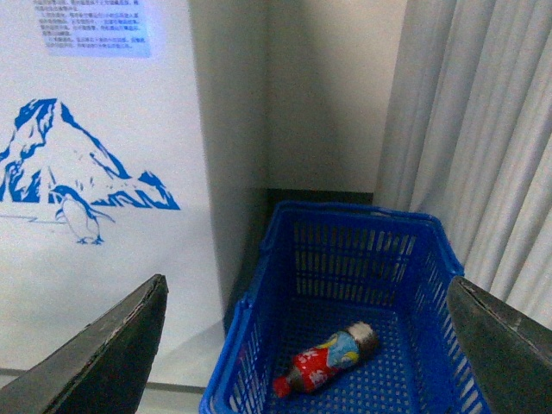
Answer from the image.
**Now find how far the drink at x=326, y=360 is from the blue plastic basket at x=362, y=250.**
roughly 9.0 in

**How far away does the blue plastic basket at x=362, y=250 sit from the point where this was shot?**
28.1 in.

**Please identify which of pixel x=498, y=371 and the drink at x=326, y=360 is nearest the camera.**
Looks like pixel x=498, y=371.

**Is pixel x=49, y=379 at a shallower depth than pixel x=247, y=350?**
Yes

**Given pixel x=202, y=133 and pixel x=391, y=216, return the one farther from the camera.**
Pixel x=391, y=216 lies farther out.

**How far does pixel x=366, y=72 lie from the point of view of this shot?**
29.6 in, roughly.

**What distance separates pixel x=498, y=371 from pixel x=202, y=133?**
About 12.1 in apart.

